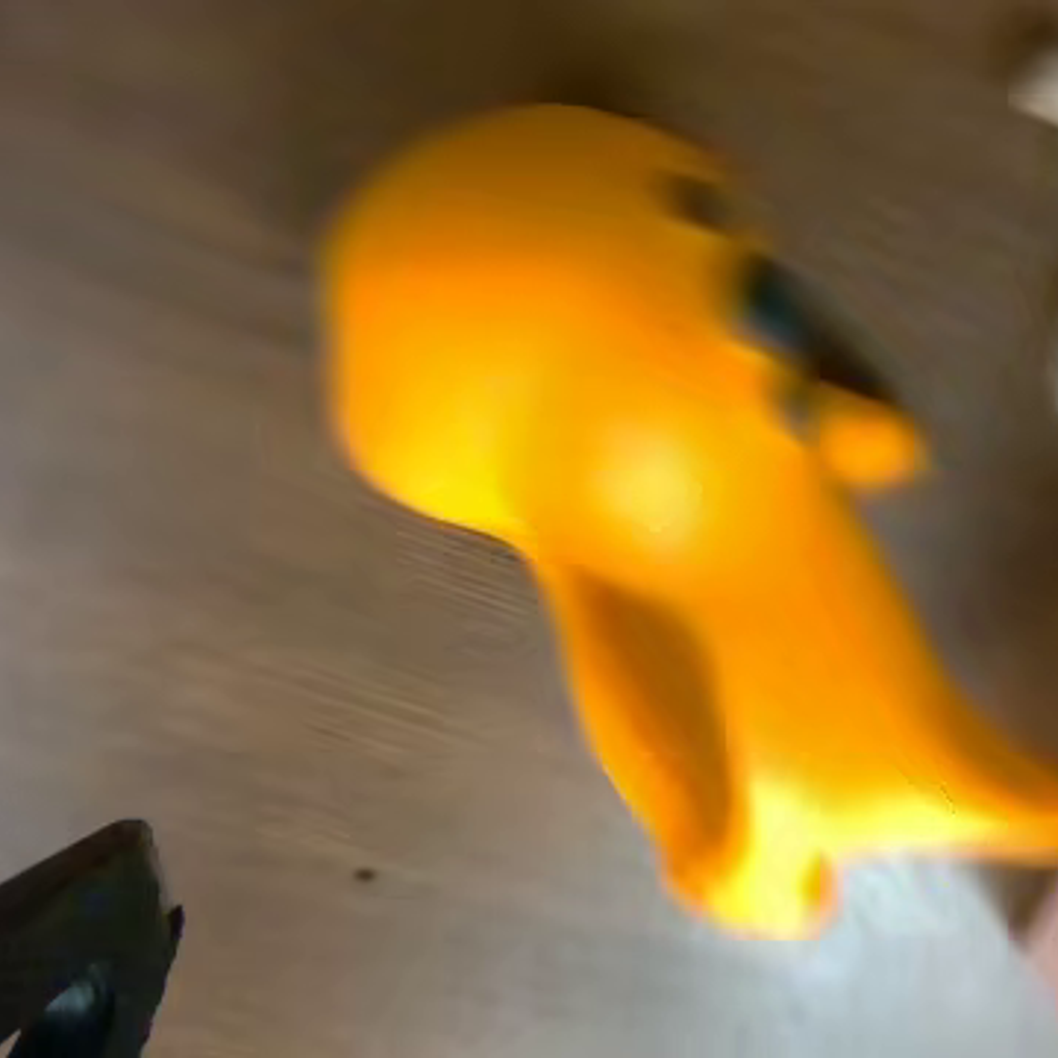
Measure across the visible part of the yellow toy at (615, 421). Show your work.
Physical span ~ 13.4 cm
Edges: (412, 151), (934, 847)
Apparent span = sqrt((934 - 412)**2 + (847 - 151)**2) = 870 px
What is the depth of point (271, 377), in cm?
17.7
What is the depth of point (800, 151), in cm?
17.3
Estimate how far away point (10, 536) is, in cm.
18.3
